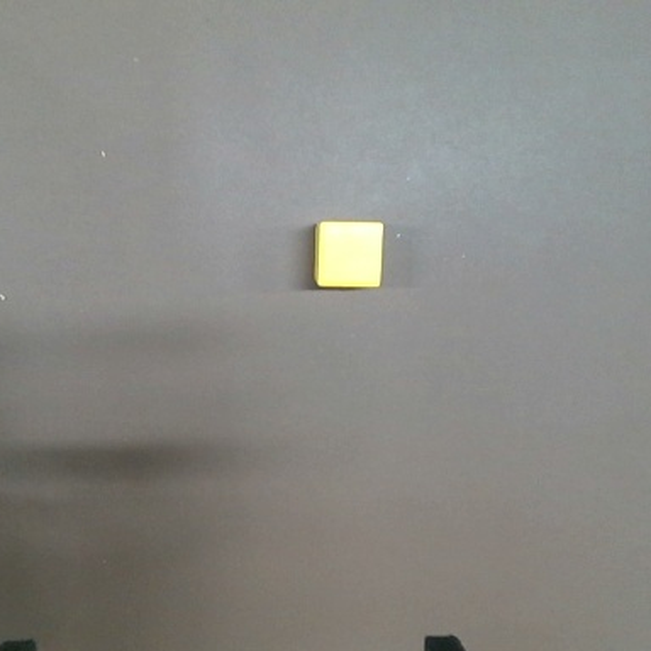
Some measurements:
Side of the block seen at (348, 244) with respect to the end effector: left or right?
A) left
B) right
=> B
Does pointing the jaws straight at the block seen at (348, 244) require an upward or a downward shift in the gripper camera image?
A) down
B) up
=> B
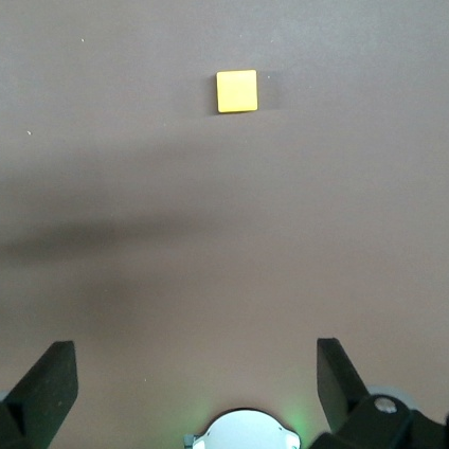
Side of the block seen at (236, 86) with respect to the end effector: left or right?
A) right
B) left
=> A
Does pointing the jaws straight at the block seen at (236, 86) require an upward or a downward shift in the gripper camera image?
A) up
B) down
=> A
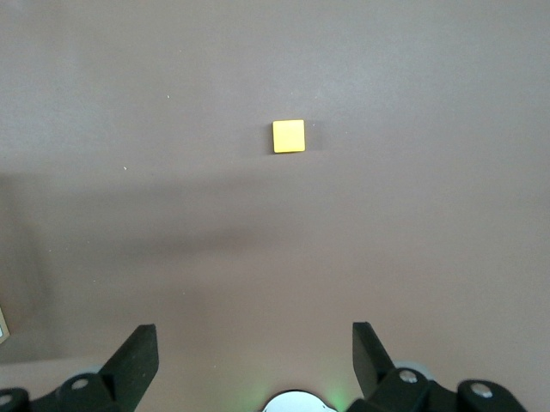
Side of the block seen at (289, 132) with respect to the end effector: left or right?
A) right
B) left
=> A
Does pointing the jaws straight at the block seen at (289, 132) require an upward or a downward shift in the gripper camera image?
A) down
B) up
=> B
